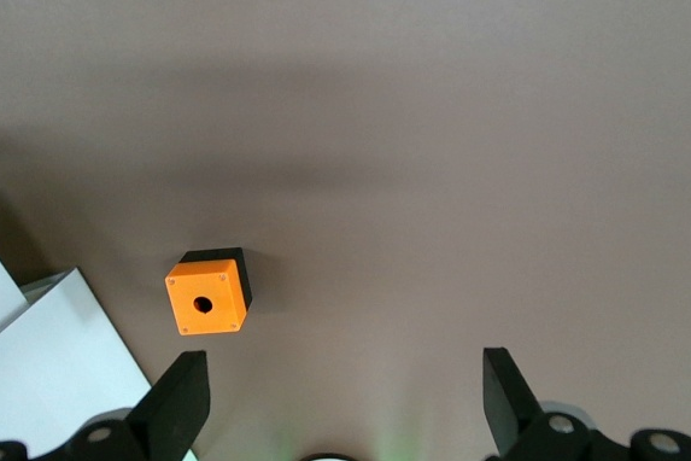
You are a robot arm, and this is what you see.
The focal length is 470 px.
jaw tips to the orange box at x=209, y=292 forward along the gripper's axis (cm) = 35.7
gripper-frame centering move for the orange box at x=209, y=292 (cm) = 17.7 to the left, 10.4 down
